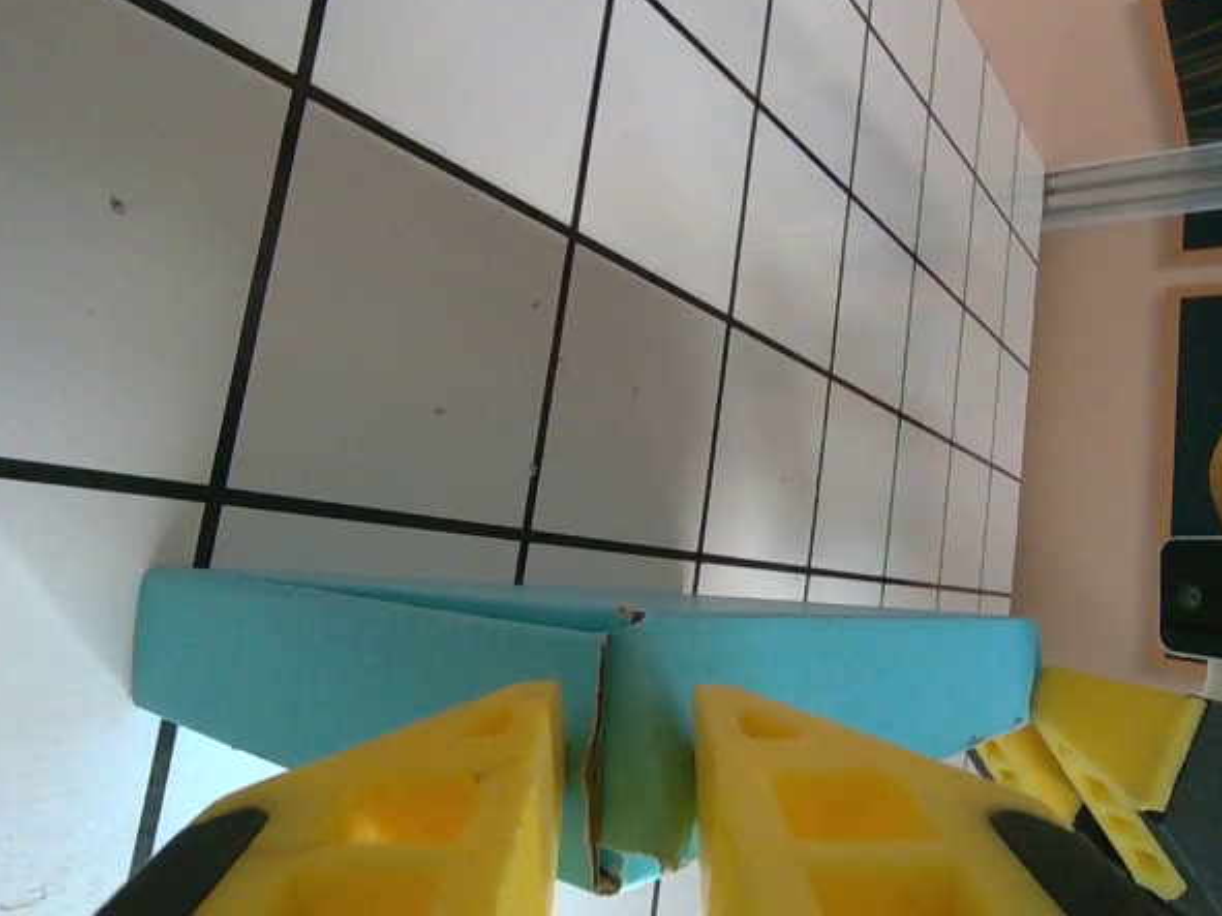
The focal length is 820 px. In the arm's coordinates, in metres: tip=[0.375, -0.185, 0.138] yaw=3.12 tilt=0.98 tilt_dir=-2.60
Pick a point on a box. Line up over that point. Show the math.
Box: pixel (470, 658)
Spot straight below the gripper: (620, 722)
Gap right in the image ≈ -0.005 m
Gap up in the image ≈ 0.005 m
Image right, in the arm's axes = (cos(yaw), sin(yaw)) = (cos(3.12), sin(3.12)) = (-1.000, 0.022)
Image up, in the arm's axes = (-sin(yaw), cos(yaw)) = (-0.022, -1.000)
Move = gap right × image right + gap up × image up = -0.005 × (-1.000, 0.022) + 0.005 × (-0.022, -1.000) = (0.005, -0.005) m
New position = tip + move = (0.375, -0.185) + (0.005, -0.005) = (0.380, -0.190) m
Length of the move = √(0.005² + (-0.005)²) = 0.007 m
Lined up already (within 0.02 m)? 0.007 < 0.02, so yes
